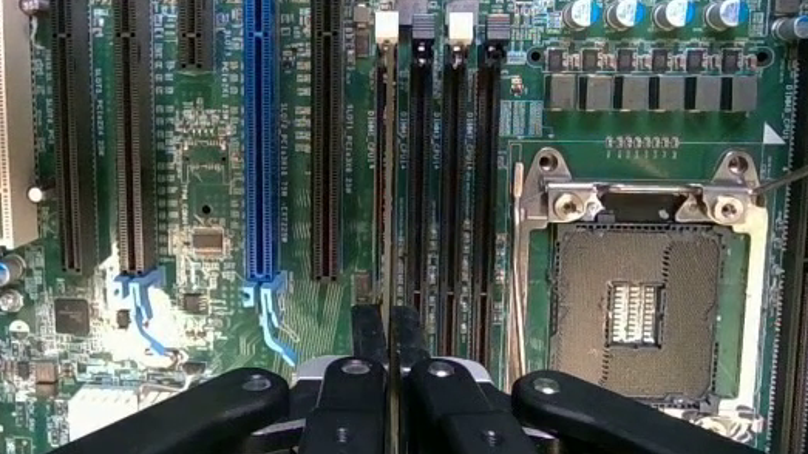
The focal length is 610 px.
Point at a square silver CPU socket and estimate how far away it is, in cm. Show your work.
Pixel: (638, 308)
Edge pixels: (516, 271), (763, 285)
Size in pixels = √((763 - 516)² + (285 - 271)²) = 247 px
Real size ≈ 7.5 cm
Distance from the camera = focal length · real size / size in pixels = 610 · 7.5 / 247 = 18.5 cm
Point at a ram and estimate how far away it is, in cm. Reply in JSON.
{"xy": [382, 176], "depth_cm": 18.8}
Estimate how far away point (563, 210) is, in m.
0.182
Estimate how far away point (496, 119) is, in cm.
18.2
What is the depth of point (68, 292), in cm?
20.2
